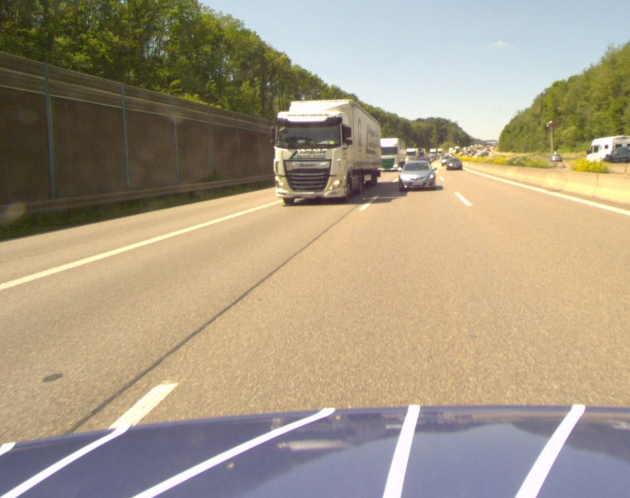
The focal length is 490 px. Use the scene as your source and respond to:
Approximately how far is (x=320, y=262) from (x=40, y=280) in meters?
4.26

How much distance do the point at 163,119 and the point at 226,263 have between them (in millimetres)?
16865

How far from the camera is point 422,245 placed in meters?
9.12

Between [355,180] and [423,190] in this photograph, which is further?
[423,190]

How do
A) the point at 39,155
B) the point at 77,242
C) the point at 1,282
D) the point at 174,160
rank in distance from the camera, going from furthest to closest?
the point at 174,160
the point at 39,155
the point at 77,242
the point at 1,282

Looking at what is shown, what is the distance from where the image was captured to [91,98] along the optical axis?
19.1 metres

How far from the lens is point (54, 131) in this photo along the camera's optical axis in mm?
17311

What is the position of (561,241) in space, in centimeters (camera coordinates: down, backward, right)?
(-8, -846, 463)

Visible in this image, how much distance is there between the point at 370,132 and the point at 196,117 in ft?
30.3

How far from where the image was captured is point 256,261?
8910mm

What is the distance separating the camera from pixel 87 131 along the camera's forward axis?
1879 cm

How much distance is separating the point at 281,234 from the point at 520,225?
5.63 meters

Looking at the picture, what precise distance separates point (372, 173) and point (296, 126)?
10349mm

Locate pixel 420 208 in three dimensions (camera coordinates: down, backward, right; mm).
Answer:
(-1344, -15943, 3609)

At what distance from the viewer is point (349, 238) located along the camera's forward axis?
34.7 ft

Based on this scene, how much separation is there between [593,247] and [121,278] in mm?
7679

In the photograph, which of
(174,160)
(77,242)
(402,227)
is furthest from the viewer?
(174,160)

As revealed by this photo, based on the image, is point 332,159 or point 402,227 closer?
point 402,227

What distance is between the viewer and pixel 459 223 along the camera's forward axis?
11.7 metres

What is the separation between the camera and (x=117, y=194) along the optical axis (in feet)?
67.2

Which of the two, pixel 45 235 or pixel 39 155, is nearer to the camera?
pixel 45 235

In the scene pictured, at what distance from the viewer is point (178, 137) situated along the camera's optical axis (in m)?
24.9

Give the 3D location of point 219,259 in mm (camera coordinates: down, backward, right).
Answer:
(135, -9260, -1546)
